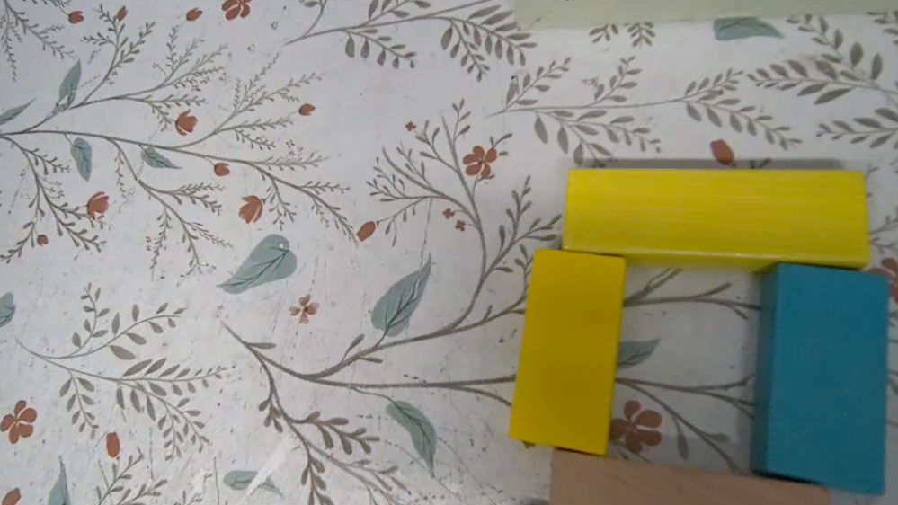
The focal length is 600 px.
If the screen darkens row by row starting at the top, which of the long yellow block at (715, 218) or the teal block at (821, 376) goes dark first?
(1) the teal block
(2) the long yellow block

(2)

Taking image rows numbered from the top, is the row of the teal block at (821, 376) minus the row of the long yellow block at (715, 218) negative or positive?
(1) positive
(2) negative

(1)

